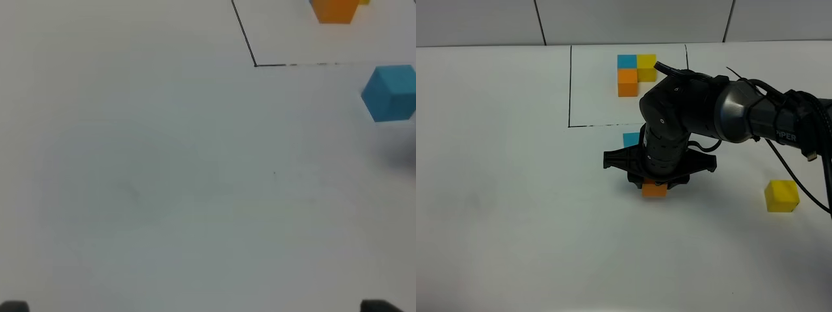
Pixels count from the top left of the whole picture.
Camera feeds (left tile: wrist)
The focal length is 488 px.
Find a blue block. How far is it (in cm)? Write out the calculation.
Location: (395, 94)
Edges: (392, 66), (396, 121)
Apparent size = √((396 - 392)² + (121 - 66)²) = 55 px
Real size ≈ 5.4 cm
Distance from the camera = focal length · real size / apparent size = 488 · 5.4 / 55 = 47.9 cm
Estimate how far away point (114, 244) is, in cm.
38.6
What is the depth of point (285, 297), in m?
0.38
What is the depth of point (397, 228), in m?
0.42
